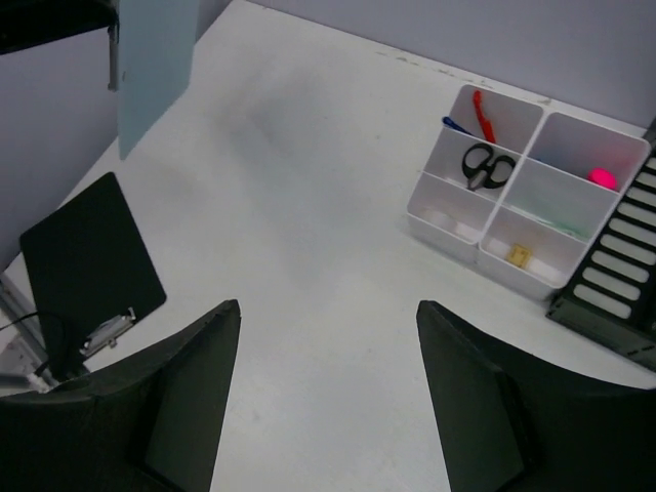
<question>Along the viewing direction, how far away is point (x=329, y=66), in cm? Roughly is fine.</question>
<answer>69 centimetres.</answer>
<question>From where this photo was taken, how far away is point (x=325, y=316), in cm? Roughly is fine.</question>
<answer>About 53 centimetres.</answer>
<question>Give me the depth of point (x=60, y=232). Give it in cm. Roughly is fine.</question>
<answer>72 centimetres from the camera.</answer>
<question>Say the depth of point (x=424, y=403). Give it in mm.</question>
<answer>About 464 millimetres from the camera.</answer>
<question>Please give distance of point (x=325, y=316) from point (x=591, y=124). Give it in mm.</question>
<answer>About 367 millimetres, straight-line.</answer>
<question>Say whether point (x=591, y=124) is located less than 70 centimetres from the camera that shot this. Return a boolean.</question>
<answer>true</answer>
